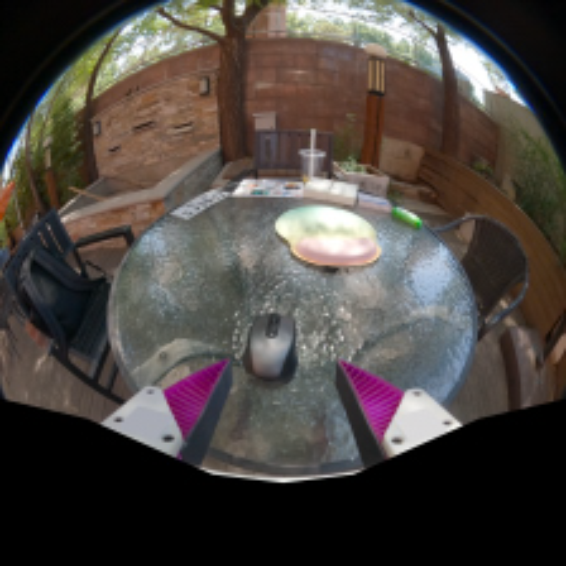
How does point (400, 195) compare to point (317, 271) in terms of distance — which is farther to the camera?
point (400, 195)

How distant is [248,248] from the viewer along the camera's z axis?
0.419 m

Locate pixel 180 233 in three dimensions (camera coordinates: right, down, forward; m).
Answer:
(-0.236, -0.112, 0.461)

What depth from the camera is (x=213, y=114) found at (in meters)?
2.359

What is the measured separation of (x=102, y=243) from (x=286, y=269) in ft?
7.809

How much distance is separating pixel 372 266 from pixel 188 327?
32.8cm

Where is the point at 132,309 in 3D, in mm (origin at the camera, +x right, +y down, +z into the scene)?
(-250, 45, 303)

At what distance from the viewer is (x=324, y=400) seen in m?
0.220

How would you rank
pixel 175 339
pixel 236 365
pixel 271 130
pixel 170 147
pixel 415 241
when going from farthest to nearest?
pixel 170 147
pixel 271 130
pixel 415 241
pixel 175 339
pixel 236 365

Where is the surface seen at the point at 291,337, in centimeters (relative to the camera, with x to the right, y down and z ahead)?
(1.0, 6.3, 24.8)

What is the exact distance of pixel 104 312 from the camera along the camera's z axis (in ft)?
2.145

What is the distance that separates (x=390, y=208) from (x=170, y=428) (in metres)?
0.668

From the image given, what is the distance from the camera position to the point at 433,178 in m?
2.559

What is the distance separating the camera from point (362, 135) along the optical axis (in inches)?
106.79

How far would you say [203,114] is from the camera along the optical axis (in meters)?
2.342

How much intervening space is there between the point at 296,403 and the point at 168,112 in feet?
12.468

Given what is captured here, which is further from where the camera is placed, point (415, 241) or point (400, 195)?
point (400, 195)

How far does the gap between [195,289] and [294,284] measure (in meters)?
0.160

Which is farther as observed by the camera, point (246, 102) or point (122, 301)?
point (246, 102)

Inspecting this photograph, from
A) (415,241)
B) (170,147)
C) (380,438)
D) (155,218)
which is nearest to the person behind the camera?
(380,438)

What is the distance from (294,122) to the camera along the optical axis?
8.723 feet

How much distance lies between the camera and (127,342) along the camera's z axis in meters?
0.259

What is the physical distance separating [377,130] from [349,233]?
6.886ft
